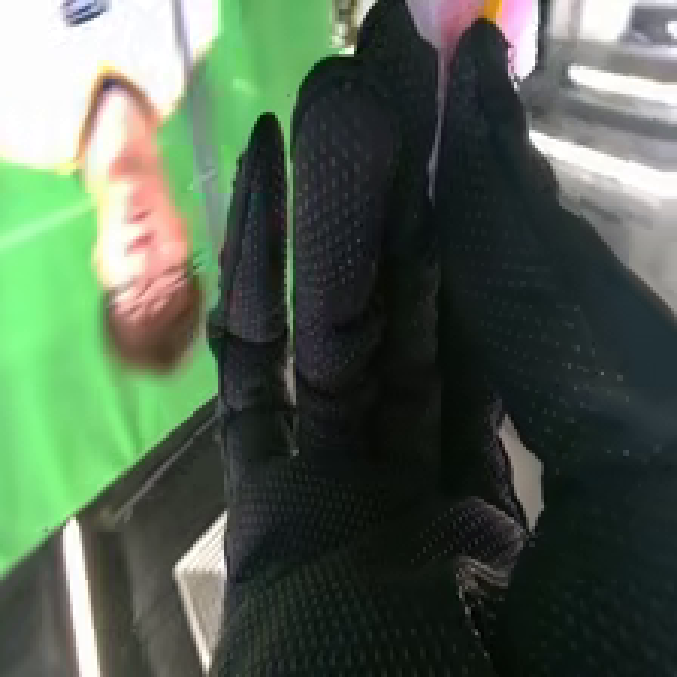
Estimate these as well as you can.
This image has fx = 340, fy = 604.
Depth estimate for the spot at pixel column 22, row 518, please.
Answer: approx. 83.9 cm
